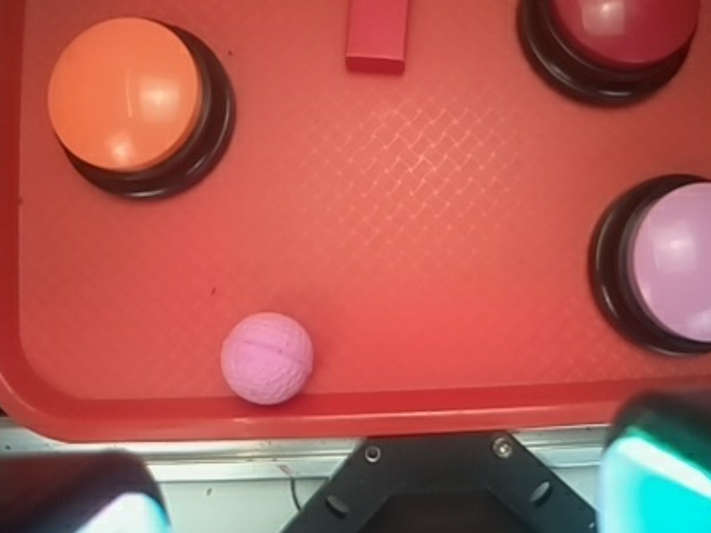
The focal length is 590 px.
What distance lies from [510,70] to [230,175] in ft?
0.48

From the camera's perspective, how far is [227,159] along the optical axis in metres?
0.29

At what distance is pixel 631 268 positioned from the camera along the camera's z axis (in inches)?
9.76

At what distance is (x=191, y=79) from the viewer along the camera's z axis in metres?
0.26

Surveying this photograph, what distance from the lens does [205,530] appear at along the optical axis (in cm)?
28.2

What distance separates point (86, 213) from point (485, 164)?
196 millimetres

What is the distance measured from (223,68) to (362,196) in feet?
0.31

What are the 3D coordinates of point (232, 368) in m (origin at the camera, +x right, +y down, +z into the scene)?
(-0.053, 0.044, 0.256)

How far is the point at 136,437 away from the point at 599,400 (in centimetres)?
21.3

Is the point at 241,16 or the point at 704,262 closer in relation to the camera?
the point at 704,262

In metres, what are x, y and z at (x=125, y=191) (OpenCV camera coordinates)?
(-0.109, -0.035, 0.283)

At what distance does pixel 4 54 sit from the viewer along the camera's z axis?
289mm

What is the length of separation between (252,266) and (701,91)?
0.791ft

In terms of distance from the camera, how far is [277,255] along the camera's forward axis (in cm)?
28.6

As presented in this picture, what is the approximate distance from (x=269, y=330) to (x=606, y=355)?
6.27 inches

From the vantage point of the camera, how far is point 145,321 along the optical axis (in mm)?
287

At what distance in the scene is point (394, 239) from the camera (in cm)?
28.4

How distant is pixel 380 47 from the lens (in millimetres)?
280

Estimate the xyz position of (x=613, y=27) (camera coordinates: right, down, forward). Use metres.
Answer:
(0.115, -0.107, 0.253)
